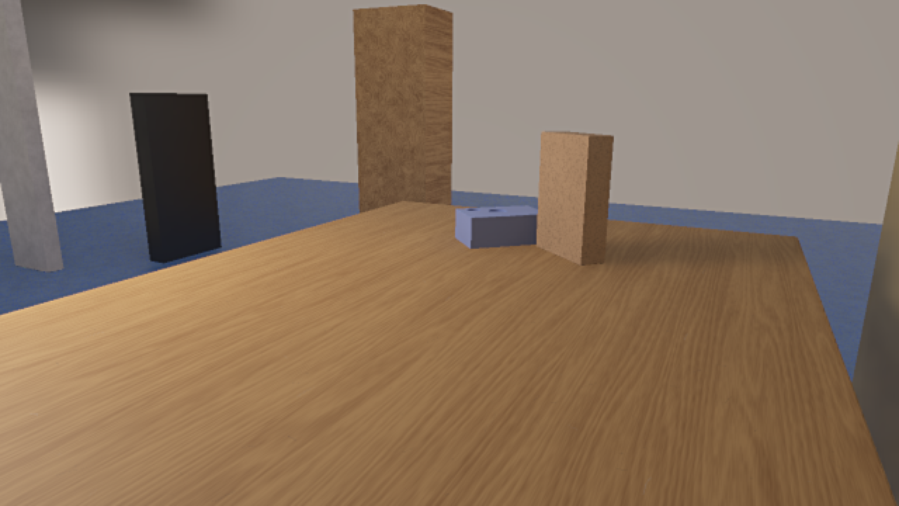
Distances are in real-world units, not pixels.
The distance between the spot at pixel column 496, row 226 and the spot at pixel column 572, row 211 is 4.8 inches.
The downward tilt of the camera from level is 14 deg.
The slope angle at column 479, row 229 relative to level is 90 deg.
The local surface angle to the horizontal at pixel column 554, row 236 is 90 deg.
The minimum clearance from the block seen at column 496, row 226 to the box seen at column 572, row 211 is 0.4 inches.
